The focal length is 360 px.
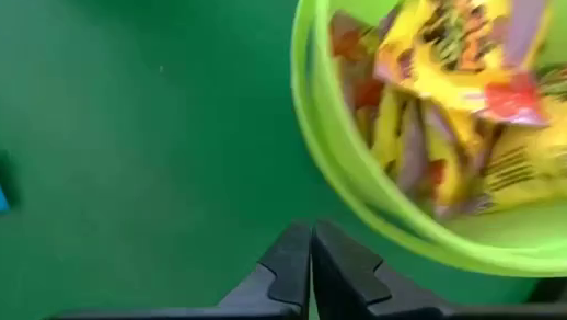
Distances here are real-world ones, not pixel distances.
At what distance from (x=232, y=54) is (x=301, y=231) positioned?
0.512 ft

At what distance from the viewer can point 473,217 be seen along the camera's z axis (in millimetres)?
158

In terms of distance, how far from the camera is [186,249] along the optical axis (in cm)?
20.2

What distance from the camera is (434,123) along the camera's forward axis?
14.6 centimetres

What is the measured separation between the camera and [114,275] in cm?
19.5

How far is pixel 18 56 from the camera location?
0.200m

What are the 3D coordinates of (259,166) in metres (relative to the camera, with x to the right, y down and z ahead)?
(-0.014, 0.004, 0.214)

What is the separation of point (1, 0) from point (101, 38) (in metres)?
0.058

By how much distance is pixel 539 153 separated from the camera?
5.59 inches

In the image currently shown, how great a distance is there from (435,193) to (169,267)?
0.482 ft

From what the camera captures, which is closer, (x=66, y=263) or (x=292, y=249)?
(x=292, y=249)

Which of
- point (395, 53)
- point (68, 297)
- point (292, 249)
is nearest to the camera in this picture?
point (292, 249)

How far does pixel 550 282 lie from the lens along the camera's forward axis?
0.757 ft

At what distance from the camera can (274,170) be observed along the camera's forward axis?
215 millimetres

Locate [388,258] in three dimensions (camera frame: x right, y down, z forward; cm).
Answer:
(6.5, 6.1, 22.0)

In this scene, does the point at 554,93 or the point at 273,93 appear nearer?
the point at 554,93

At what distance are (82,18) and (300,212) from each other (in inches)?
6.78
